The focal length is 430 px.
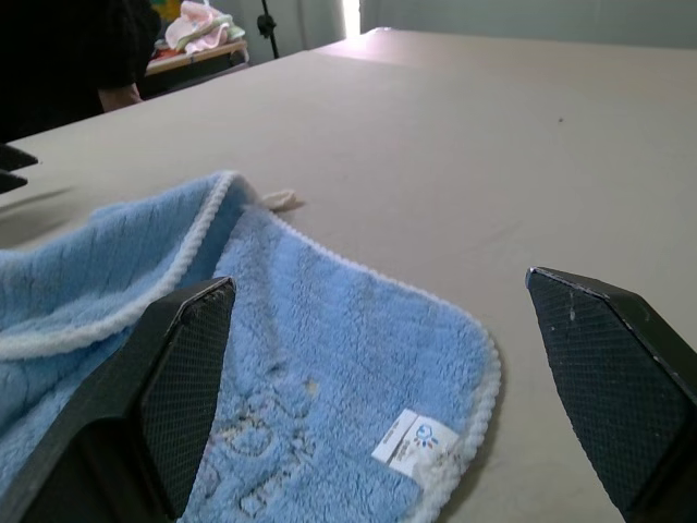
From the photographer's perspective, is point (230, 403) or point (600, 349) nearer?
point (600, 349)

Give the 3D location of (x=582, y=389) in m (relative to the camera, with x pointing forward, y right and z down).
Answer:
(0.080, 0.044, 0.024)

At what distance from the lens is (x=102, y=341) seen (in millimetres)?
200

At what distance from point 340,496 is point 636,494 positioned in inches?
3.96

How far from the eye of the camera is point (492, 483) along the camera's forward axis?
14.6 cm

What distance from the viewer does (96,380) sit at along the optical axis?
0.201ft

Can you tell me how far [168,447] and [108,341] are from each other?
0.16m

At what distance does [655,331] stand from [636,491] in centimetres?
2.4

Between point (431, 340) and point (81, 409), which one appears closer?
point (81, 409)

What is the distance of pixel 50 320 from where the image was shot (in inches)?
8.96

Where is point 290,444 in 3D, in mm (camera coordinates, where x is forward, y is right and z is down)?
(163, -21, 69)

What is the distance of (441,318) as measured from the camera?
0.20 metres

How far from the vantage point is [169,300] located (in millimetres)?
78

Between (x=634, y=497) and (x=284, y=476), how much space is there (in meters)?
0.12

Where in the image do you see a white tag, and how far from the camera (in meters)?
(414, 441), 0.153 meters

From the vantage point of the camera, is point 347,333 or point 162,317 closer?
point 162,317

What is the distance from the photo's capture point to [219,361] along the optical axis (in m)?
0.09

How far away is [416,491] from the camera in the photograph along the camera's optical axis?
5.52 inches
